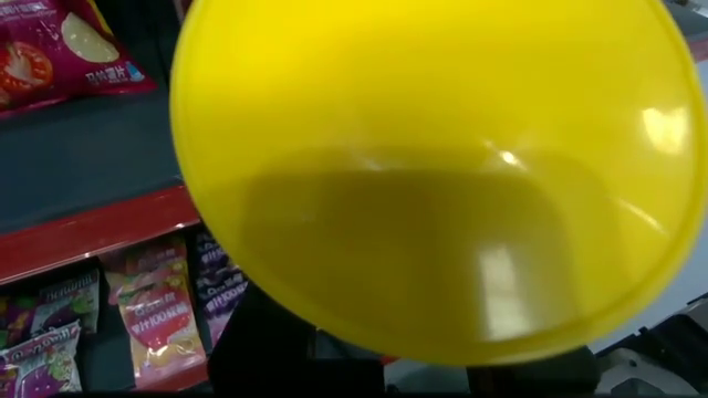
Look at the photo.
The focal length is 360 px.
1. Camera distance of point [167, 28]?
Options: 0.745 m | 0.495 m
0.495 m
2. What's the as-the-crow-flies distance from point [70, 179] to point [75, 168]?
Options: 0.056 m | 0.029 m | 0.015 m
0.015 m
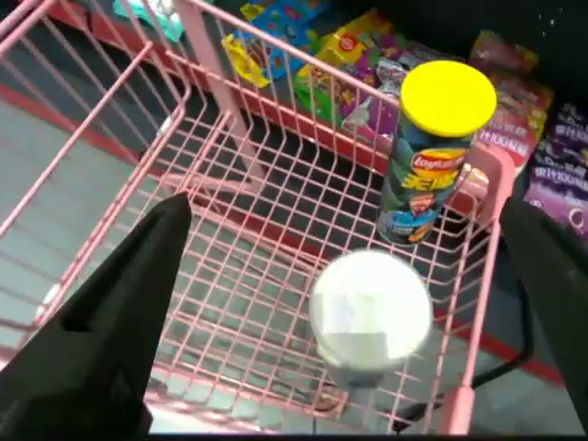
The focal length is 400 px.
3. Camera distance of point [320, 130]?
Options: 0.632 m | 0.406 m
0.632 m
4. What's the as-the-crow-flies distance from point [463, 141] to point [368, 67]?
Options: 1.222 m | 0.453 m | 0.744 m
0.453 m
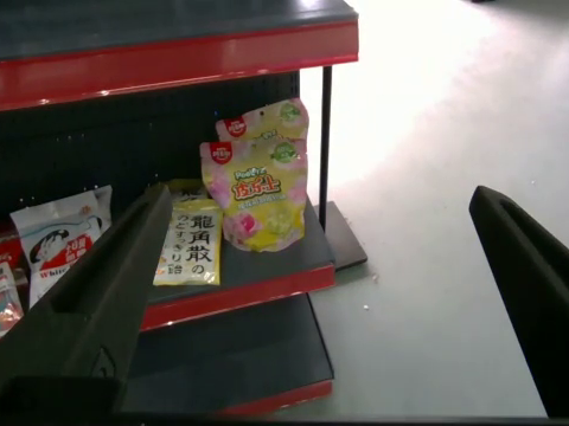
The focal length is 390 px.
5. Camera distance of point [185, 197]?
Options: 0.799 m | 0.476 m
0.799 m
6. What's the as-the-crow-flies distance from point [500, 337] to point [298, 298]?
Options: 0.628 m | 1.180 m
0.628 m
